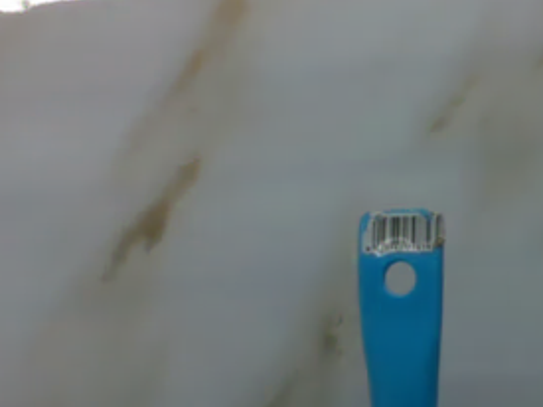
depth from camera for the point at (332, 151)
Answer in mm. It's 347 millimetres away.
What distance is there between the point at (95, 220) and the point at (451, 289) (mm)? It comes to 137 millimetres.
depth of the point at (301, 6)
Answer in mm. About 363 millimetres.
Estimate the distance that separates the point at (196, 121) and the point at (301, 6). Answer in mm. 62 millimetres or so.
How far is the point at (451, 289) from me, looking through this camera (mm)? Somewhere near 327 millimetres.
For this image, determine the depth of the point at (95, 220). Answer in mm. That's 355 millimetres.
